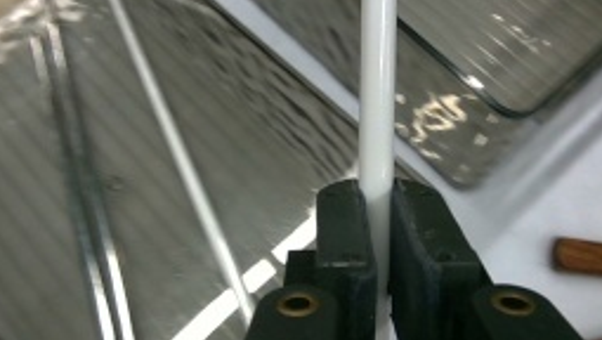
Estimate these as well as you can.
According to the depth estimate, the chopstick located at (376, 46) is 0.087 m from the camera.
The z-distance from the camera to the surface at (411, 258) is 0.075 m.
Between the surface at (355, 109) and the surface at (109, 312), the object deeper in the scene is the surface at (355, 109).
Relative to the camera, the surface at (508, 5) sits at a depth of 0.287 m.
